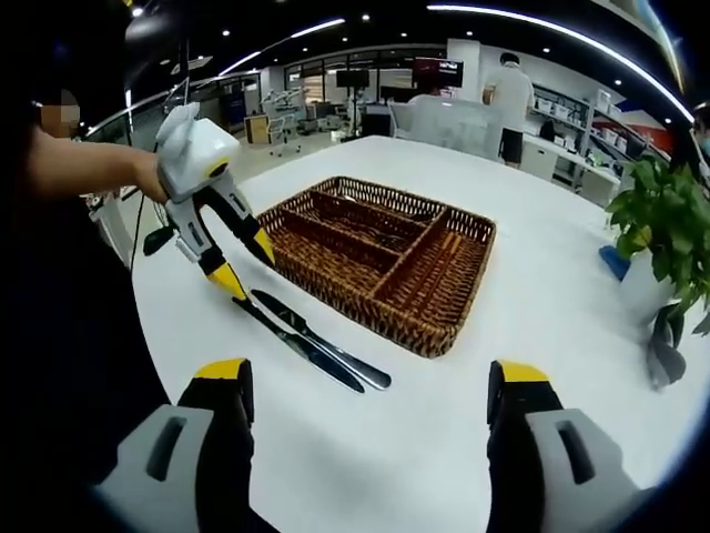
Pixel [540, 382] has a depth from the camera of 7.0 cm.
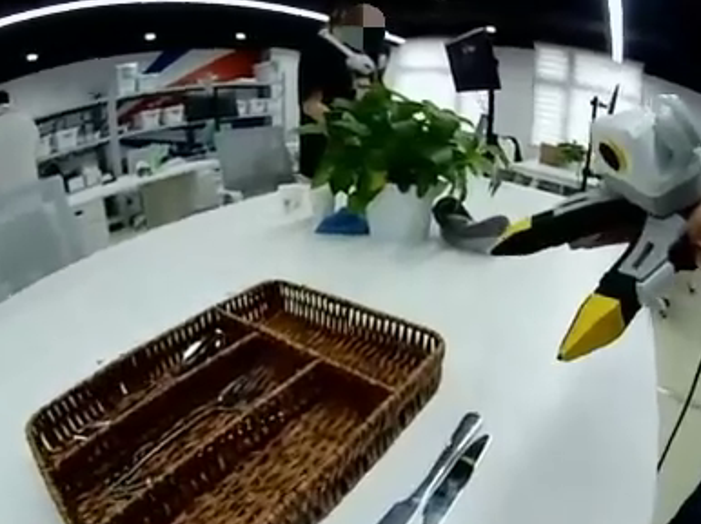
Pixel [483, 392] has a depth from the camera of 35.3 cm.
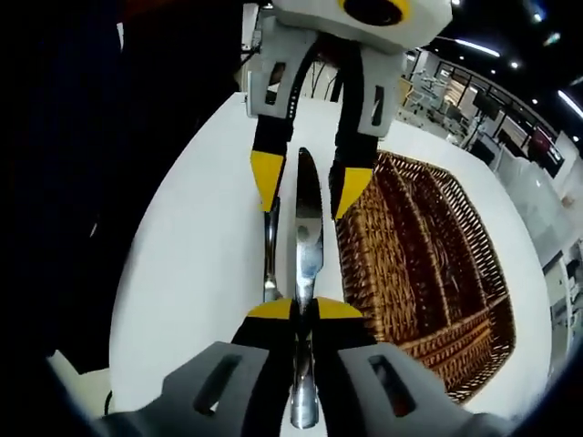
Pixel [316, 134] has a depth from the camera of 36.7 cm.
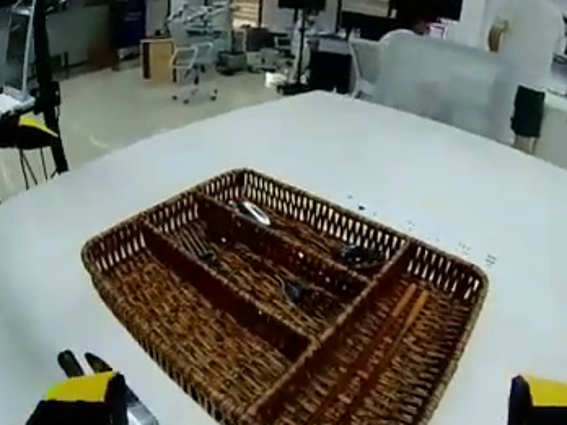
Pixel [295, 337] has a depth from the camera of 25.9 cm.
